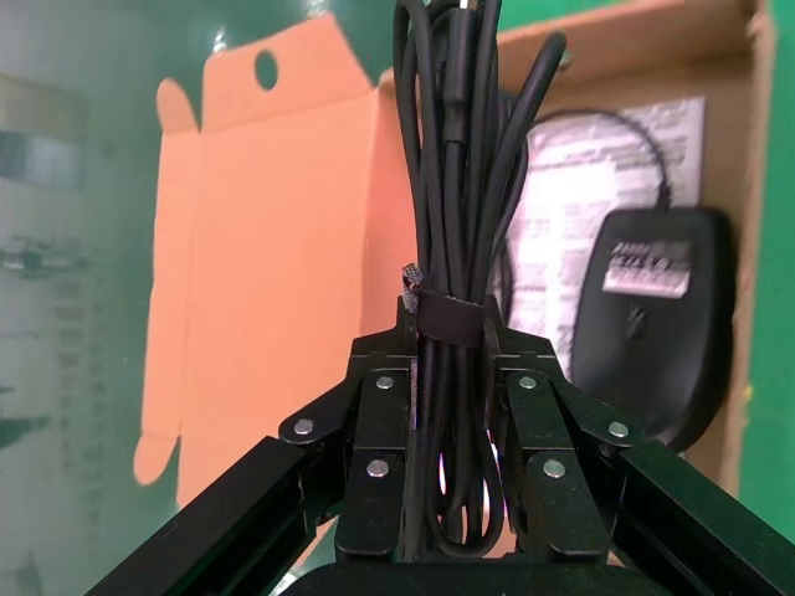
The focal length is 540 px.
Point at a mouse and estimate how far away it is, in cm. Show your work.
Location: (654, 322)
Endpoints: (577, 318), (731, 332)
Size in the image = √((731 - 577)² + (332 - 318)²) = 155 px
Actual size ≈ 6.2 cm
Distance from the camera = focal length · actual size / size in the image = 540 · 6.2 / 155 = 21.6 cm
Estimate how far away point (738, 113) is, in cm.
21.2
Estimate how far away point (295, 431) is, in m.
0.107
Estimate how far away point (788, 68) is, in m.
0.201
